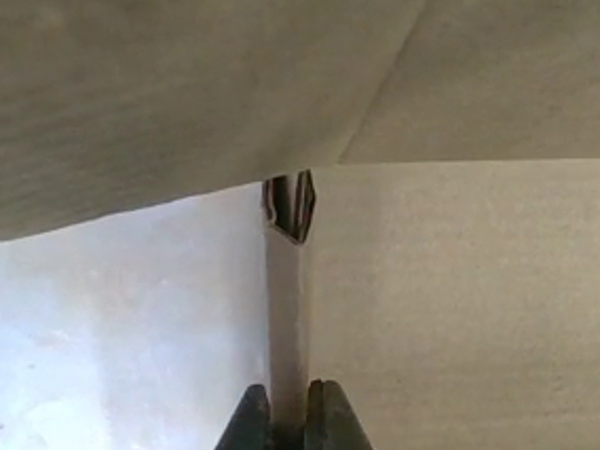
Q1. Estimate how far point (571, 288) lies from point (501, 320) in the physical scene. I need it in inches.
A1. 0.6 inches

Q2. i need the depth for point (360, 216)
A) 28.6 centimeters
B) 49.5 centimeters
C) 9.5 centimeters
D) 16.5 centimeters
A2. D

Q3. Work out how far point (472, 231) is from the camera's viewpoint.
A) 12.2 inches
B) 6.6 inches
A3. B

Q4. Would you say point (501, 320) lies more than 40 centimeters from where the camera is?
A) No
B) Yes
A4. A

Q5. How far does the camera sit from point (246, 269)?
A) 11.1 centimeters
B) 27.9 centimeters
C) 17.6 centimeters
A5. C

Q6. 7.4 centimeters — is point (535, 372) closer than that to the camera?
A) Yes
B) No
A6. B

